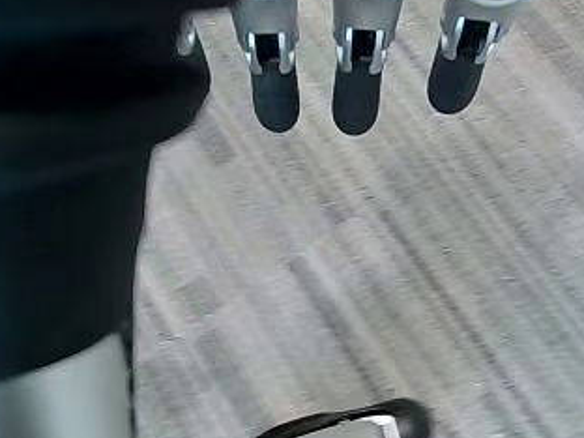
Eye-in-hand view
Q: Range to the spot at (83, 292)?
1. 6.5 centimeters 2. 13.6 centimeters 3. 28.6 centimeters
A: 1
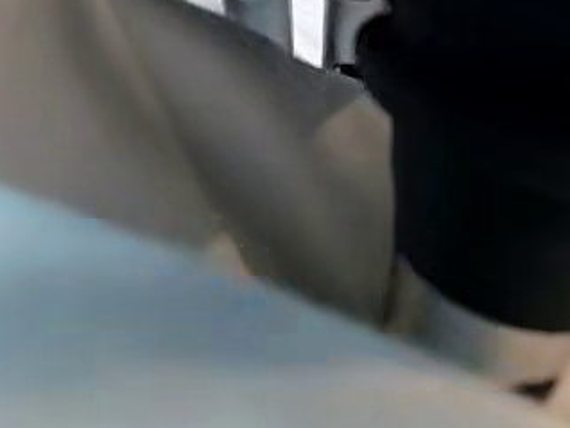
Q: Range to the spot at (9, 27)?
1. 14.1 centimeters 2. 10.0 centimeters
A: 2
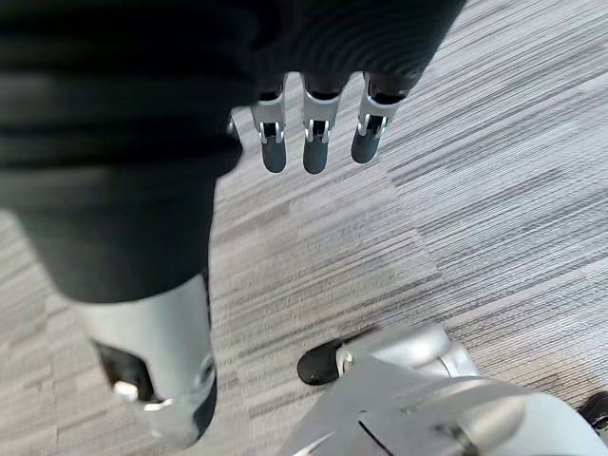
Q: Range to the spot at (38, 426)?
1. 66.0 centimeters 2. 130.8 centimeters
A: 1
